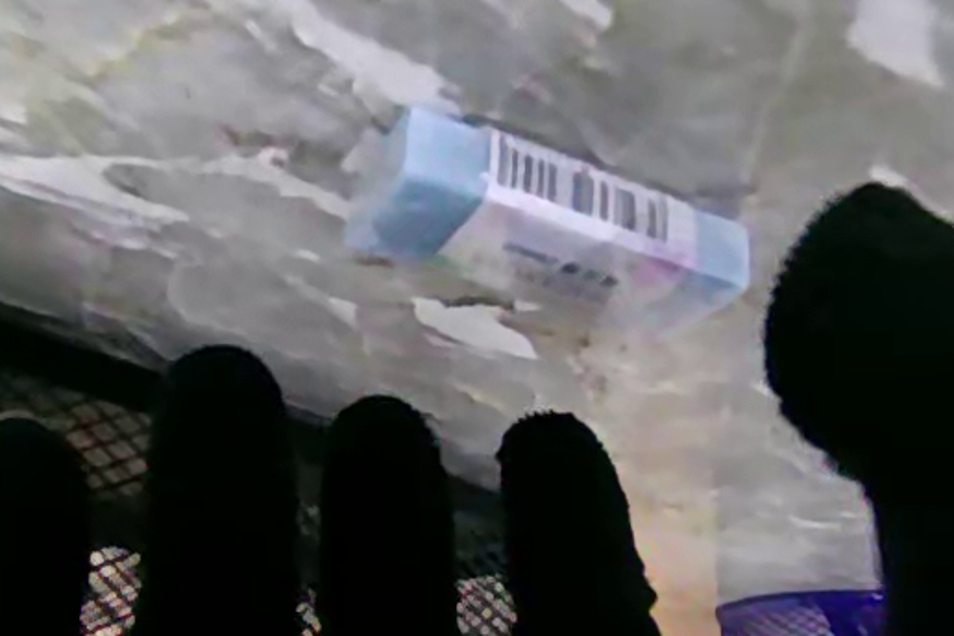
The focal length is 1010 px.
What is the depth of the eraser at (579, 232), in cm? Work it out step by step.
Physical span ≈ 5.1 cm
Endpoints: (368, 172), (747, 281)
Span in the image = √((747 - 368)² + (281 - 172)²) = 394 px
Depth = focal length × physical span / span in the image = 1010 × 5.1 / 394 = 13.1 cm
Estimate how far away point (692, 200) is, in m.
0.132
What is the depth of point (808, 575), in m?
0.312
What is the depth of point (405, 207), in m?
0.121
